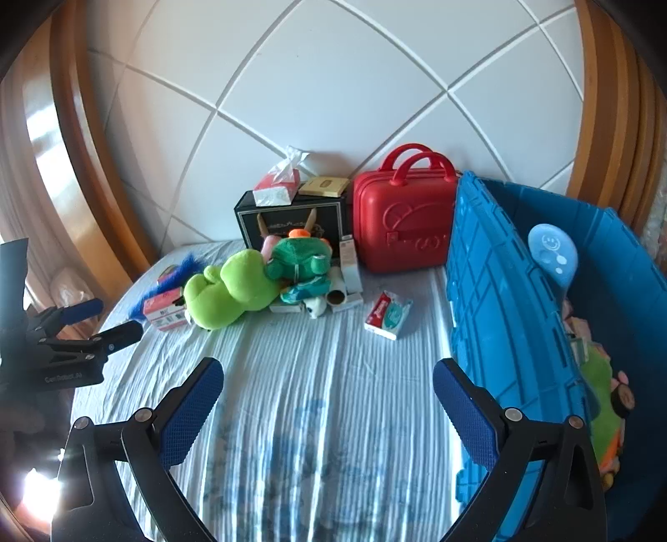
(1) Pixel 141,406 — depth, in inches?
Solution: 16.1 in.
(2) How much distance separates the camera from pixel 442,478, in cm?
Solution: 29.0 cm.
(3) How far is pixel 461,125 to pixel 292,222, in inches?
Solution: 20.0 in.
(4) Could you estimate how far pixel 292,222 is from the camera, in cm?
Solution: 61.2 cm.
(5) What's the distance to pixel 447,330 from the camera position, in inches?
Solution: 19.1 in.
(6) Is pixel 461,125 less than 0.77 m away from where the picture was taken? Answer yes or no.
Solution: Yes.
